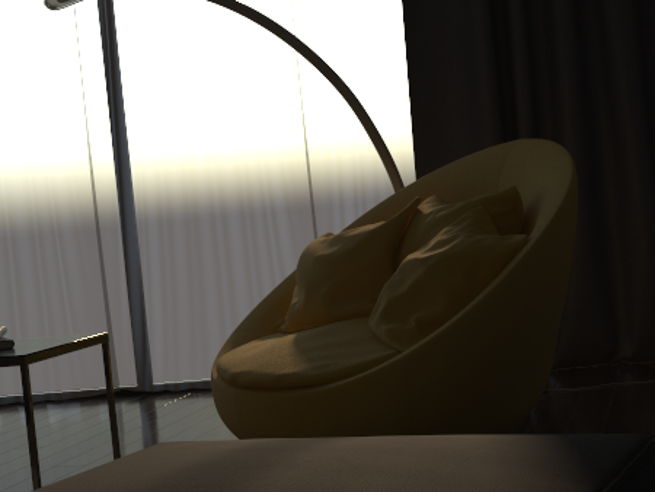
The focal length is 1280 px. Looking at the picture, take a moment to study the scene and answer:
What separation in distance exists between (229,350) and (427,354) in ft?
4.09

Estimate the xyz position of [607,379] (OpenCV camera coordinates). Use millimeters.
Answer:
(1186, 564, 5405)

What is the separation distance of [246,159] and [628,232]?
186 cm

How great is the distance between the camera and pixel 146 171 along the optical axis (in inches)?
250

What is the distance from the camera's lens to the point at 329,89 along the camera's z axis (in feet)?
20.2

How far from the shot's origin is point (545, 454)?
2036 millimetres

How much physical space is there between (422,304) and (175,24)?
10.1ft

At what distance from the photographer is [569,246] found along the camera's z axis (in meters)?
3.67

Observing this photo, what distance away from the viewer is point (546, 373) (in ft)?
12.3

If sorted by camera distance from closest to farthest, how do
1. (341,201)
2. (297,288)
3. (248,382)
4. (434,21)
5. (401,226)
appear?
(248,382) < (401,226) < (297,288) < (434,21) < (341,201)

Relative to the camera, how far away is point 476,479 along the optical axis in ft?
6.11

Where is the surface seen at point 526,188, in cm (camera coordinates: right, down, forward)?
(64, -19, 412)

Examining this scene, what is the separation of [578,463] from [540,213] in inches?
73.6

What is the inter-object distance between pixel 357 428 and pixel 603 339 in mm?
2530

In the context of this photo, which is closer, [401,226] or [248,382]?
[248,382]

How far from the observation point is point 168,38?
632 cm

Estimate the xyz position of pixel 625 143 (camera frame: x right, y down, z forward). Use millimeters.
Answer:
(1306, -450, 5590)

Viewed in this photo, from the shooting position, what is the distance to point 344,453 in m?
2.04

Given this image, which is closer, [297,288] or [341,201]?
[297,288]

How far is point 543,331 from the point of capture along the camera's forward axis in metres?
3.61

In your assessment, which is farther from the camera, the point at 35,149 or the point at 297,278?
the point at 35,149

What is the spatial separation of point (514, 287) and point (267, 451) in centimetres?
150

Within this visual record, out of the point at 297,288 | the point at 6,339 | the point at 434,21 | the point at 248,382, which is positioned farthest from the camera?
the point at 434,21
